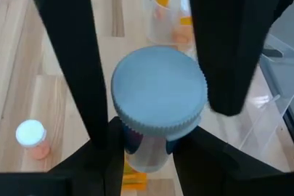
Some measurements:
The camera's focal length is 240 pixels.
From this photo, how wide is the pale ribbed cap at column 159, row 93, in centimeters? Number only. 2.6
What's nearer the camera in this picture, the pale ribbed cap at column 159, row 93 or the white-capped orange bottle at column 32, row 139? pale ribbed cap
